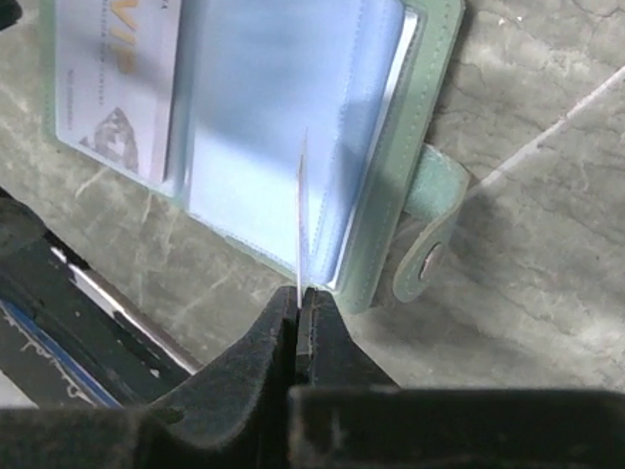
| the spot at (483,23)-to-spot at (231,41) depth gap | 3.4cm |
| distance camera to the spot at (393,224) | 18.3cm |
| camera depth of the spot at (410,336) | 19.9cm |
